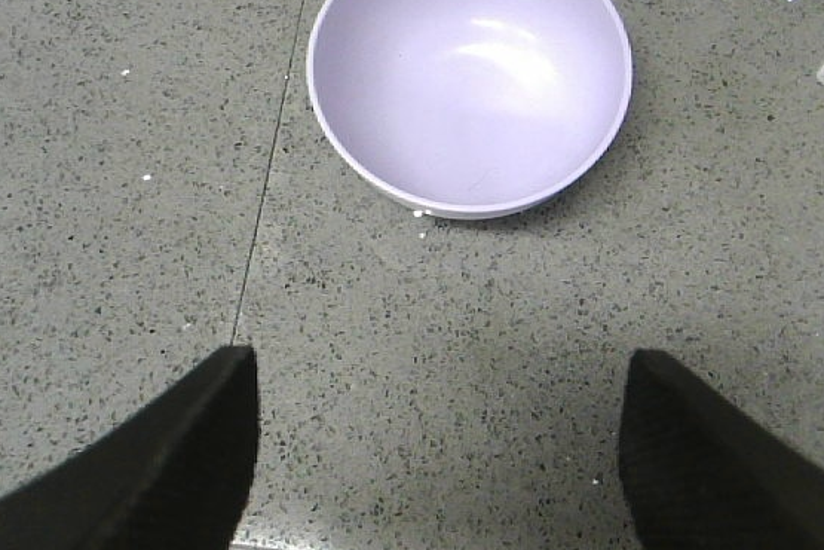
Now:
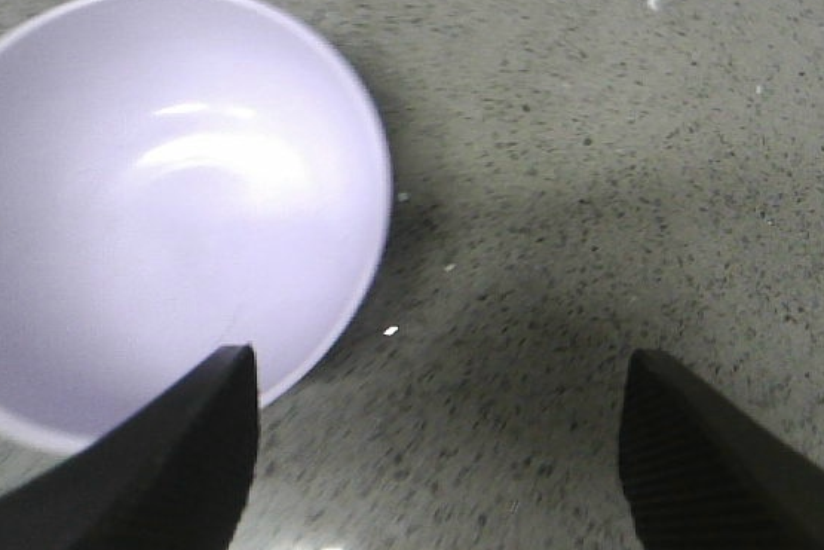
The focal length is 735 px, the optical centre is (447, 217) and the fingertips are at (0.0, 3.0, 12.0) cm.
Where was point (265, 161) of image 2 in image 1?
[534, 74]
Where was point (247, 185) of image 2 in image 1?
[515, 86]
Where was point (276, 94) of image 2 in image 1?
[561, 26]
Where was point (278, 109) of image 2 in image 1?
[557, 38]
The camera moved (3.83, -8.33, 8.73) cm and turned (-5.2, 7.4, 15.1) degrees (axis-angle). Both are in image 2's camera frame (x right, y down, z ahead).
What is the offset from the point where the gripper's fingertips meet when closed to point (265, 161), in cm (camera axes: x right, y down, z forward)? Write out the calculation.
Same point in image 1: (534, 74)
Lens distortion: small
Corrected for the turn = (534, 74) rotated by (5.2, -7.4, -15.1) degrees = (391, -1)
Parallax in y = -1 − 161 = -162 px
Pixels from centre = -1 − 217 = -218 px
Depth = (focal length × move down − pixels from centre × move ahead) / parallax = (735 × (-8.33) − (-218) × 8.73) / (-162) = (-6122.55 − (-1903.14)) / (-162) = -4219.41 / (-162) = 26.0 cm
Right of the camera = (x − centre x) × depth / focal length = (265 − 447) × 26.0 / 735 = -6.4 cm
Down from the camera = (y − centre y) × depth / focal length = (161 − 217) × 26.0 / 735 = -2.0 cm
From the fingertips = (right, down, depth) − fingertips = (-6.4, -2.0, 26.0) − (0.0, 3.0, 12.0) = (-6.4, -5.0, 14.0) cm
Between the fingers? no
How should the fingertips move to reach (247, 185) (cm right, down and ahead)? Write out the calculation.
Same point in image 1: (515, 86)
Lens distortion: small
Corrected for the turn = (515, 86) rotated by (5.2, -7.4, -15.1) degrees = (375, 16)
Parallax in y = 16 − 185 = -169 px
Pixels from centre = 16 − 217 = -201 px
Depth = (focal length × move down − pixels from centre × move ahead) / parallax = (735 × (-8.33) − (-201) × 8.73) / (-169) = (-6122.55 − (-1754.73)) / (-169) = -4367.82 / (-169) = 25.8 cm
Right of the camera = (x − centre x) × depth / focal length = (247 − 447) × 25.8 / 735 = -7.0 cm
Down from the camera = (y − centre y) × depth / focal length = (185 − 217) × 25.8 / 735 = -1.1 cm
From the fingertips = (right, down, depth) − fingertips = (-7.0, -1.1, 25.8) − (0.0, 3.0, 12.0) = (-7.0, -4.1, 13.8) cm
Between the fingers? no
